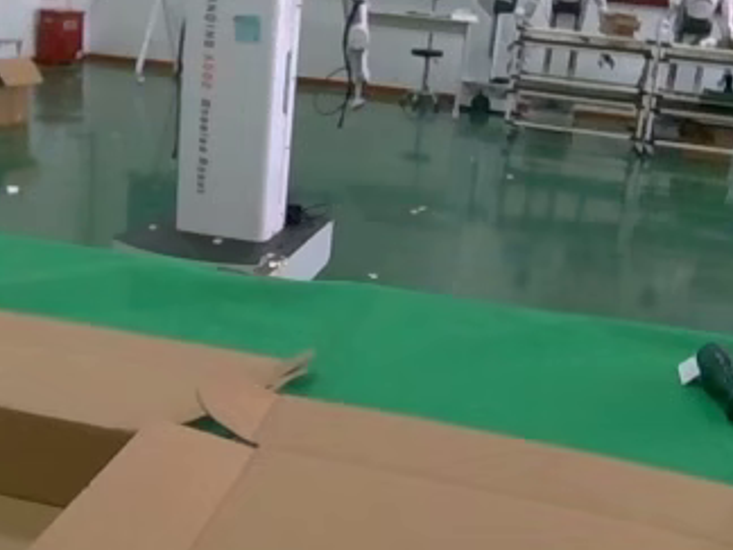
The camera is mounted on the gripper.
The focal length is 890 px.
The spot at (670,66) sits 19.5 feet from the camera.
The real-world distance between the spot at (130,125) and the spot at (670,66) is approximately 11.8 feet.
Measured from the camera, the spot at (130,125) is 18.3 feet away.
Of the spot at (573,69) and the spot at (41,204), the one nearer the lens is the spot at (41,204).
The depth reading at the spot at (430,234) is 12.7 feet.
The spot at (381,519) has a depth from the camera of 1.3 feet.
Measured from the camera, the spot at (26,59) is 17.6 feet away.
